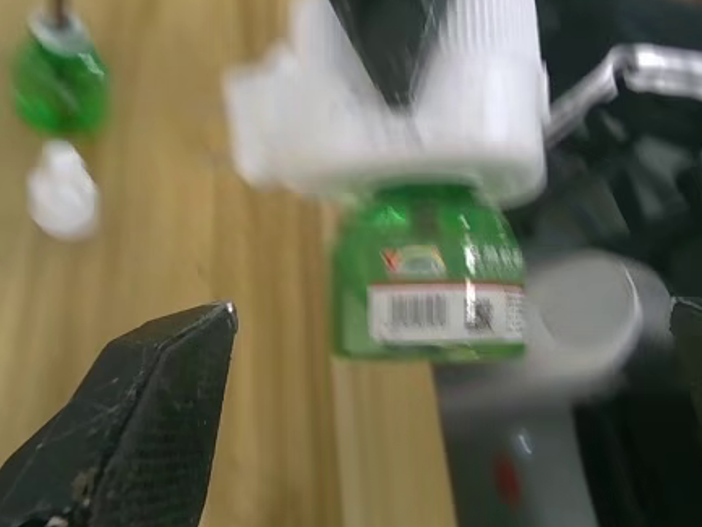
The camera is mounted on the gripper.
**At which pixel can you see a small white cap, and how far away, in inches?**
x=62, y=190, 11.4 inches

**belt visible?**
no

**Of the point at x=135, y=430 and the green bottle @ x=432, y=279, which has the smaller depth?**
point at x=135, y=430

